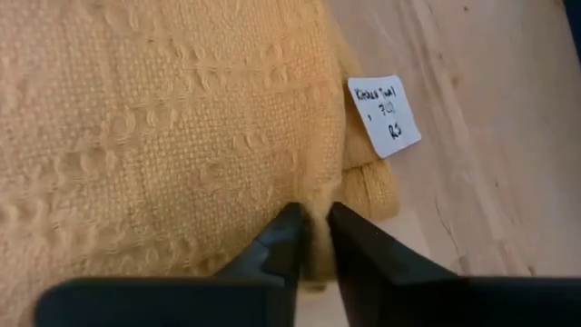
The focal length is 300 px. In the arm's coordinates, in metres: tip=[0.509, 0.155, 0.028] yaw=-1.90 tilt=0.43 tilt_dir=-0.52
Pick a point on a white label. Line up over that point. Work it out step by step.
White label: at (386, 115)
Where the gripper would land: (317, 212)
Error right in the image ~ 0.036 m
Error up in the image ~ 0.041 m
Image right, in the arm's axes = (cos(yaw), sin(yaw)) = (cos(-1.90), sin(-1.90)) = (-0.323, -0.946)
Image up, in the arm's axes = (-sin(yaw), cos(yaw)) = (0.946, -0.323)
Move = error right * image right + error up * image up = 0.036 * (-0.323, -0.946) + 0.041 * (0.946, -0.323) = (0.027, -0.047) m
Goal = tip + move = (0.509, 0.155) + (0.027, -0.047) = (0.536, 0.108) m
Length of the move = sqrt(0.027**2 + (-0.047)**2) = 0.054 m
Lined up already (within 0.02 m)? 0.054 >= 0.02, so no
